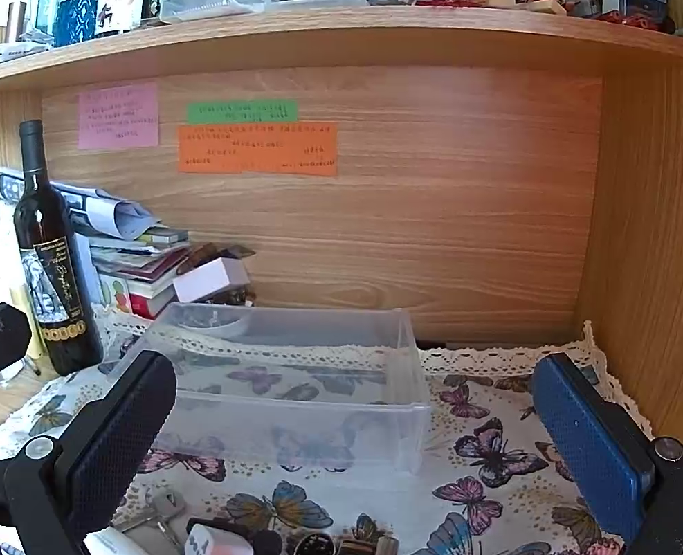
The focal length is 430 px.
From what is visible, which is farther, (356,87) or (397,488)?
(356,87)

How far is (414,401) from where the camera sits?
0.31 meters

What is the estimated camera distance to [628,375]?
1.117 ft

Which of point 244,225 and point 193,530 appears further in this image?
point 244,225

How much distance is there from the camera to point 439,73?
0.43m

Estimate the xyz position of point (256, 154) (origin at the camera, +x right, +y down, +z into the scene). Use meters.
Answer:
(-0.103, -0.146, 0.492)

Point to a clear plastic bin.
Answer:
(295, 389)

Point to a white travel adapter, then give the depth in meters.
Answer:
[218,551], 0.208 meters

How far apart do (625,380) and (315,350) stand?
13.07 inches

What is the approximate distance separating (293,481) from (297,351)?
0.584ft

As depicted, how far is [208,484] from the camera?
0.30 meters

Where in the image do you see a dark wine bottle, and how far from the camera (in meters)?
(52, 258), 0.376 meters

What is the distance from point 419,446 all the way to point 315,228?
29.6 centimetres

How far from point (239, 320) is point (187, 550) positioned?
0.871 feet

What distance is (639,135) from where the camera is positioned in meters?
0.32

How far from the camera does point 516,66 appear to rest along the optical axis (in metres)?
0.39

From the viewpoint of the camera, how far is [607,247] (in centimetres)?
40.8

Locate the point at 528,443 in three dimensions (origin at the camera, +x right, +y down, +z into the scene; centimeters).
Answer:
(16.4, 15.2, 33.6)

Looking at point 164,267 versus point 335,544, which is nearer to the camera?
point 335,544

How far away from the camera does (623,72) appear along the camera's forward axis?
320mm
